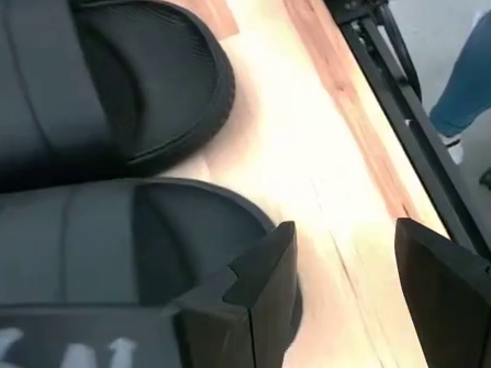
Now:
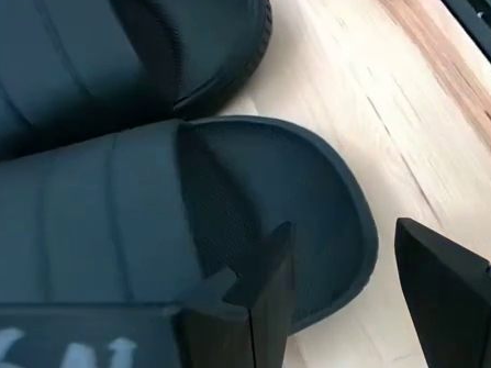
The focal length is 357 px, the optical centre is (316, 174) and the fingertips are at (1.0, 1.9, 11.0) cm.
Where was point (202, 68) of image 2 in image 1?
[163, 131]
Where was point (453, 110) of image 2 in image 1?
[377, 199]
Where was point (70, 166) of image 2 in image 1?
[23, 213]
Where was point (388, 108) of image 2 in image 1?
[324, 189]
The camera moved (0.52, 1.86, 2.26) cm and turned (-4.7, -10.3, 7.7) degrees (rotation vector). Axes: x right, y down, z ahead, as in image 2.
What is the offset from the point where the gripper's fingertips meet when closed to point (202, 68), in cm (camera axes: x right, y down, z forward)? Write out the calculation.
Match in image 1: (163, 131)
Lens distortion: small
Corrected for the turn = (163, 131) rotated by (4.7, 10.3, -7.7) degrees = (227, 120)
Shift in y = 120 - 68 = 52 px
Pixels from centre = 120 - 174 = -54 px
Depth = (focal length × move down - pixels from centre × move ahead) / shift = (357 × 1.86 - (-54) × 2.26) / 52 = (664.02 - (-122.04)) / 52 = 786.06 / 52 = 15.1 cm
Right of the camera = (x - centre x) × depth / focal length = (202 - 316) × 15.1 / 357 = -4.8 cm
Down from the camera = (y - centre y) × depth / focal length = (68 - 174) × 15.1 / 357 = -4.5 cm
From the fingertips = (right, down, depth) - fingertips = (-4.8, -4.5, 15.1) - (1.0, 1.9, 11.0) = (-5.8, -6.4, 4.1) cm
If I closed now, would that point be between the fingertips? no
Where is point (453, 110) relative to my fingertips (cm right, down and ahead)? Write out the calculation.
Match in image 1: (377, 199)
Lens distortion: small
Corrected for the turn = (377, 199) rotated by (4.7, 10.3, -7.7) degrees = (447, 157)
Shift in y = 157 - 110 = 47 px
Pixels from centre = 157 - 174 = -17 px
Depth = (focal length × move down - pixels from centre × move ahead) / shift = (357 × 1.86 - (-17) × 2.26) / 47 = (664.02 - (-38.42)) / 47 = 702.44 / 47 = 14.9 cm
Right of the camera = (x - centre x) × depth / focal length = (453 - 316) × 14.9 / 357 = 5.7 cm
Down from the camera = (y - centre y) × depth / focal length = (110 - 174) × 14.9 / 357 = -2.7 cm
From the fingertips = (right, down, depth) - fingertips = (5.7, -2.7, 14.9) - (1.0, 1.9, 11.0) = (4.7, -4.6, 3.9) cm
If I closed now, would that point be between the fingertips? no
